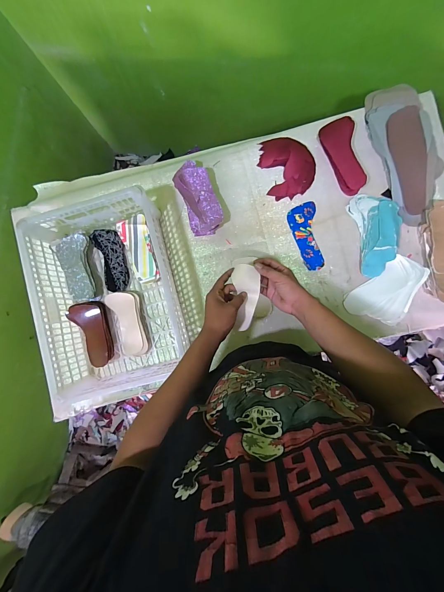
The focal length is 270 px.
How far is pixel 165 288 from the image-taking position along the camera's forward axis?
1.974 feet

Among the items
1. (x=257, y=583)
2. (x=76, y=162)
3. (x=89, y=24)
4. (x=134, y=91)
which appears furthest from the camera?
(x=76, y=162)

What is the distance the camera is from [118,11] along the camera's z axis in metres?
0.73

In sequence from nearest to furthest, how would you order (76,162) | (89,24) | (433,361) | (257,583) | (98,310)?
(257,583)
(98,310)
(89,24)
(76,162)
(433,361)

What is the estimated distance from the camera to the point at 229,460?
253 millimetres

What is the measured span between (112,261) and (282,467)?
64.3 cm

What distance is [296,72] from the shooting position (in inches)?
34.33

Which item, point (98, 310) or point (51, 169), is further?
point (51, 169)

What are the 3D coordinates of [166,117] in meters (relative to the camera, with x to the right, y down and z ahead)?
(-0.236, -0.766, 1.135)

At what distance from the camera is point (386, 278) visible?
0.67 metres

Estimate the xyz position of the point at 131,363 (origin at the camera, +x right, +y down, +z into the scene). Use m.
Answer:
(-0.249, 0.185, 0.725)

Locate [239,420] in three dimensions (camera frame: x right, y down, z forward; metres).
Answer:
(0.020, 0.142, 0.303)

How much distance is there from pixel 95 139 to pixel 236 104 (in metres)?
0.70

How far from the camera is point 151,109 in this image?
3.623ft

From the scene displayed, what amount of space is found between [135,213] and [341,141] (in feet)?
1.86

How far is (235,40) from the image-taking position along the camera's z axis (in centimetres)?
78.9

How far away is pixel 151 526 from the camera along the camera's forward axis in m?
0.21

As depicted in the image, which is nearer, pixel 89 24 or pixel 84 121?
pixel 89 24

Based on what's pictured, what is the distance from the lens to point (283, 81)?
913 millimetres

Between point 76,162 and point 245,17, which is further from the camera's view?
point 76,162

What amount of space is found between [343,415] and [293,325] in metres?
0.41

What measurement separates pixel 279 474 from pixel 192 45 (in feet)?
3.61

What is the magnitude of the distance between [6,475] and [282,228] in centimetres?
134.5
